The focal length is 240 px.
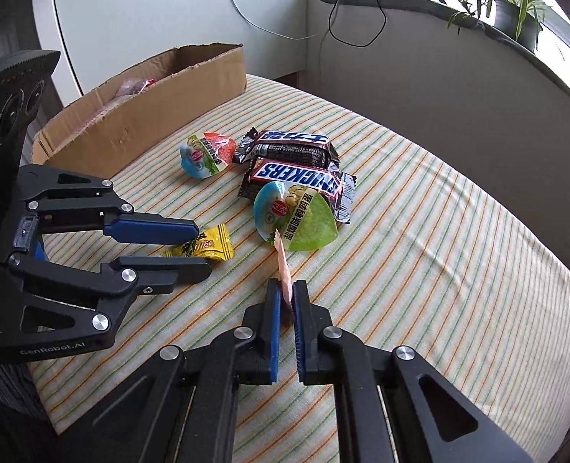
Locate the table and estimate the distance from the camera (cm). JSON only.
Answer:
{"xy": [474, 272], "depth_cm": 12.9}

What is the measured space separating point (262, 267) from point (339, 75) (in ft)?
2.144

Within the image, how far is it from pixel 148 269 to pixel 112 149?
13.9cm

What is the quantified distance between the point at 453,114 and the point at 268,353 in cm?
61.7

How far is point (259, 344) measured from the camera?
0.077 meters

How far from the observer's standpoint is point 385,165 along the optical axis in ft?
0.607

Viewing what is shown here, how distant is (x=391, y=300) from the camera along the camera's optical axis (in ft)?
0.407

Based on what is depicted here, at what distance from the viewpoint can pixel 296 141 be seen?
168 millimetres

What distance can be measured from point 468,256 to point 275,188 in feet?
0.485

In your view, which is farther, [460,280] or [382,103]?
[382,103]

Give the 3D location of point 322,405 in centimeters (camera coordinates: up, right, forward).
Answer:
(-8.7, 1.9, 9.3)

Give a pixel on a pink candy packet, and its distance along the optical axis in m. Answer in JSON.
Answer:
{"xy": [283, 264], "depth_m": 0.123}

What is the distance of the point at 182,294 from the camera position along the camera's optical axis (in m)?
0.125

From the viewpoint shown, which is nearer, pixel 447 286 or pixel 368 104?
pixel 447 286

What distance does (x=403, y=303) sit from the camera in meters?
0.122

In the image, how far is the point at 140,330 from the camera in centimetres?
11.0

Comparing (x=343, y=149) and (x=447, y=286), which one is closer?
(x=447, y=286)

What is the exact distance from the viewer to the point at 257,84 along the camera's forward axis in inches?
10.69

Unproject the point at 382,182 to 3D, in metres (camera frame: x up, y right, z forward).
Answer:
(0.039, 0.077, 0.174)
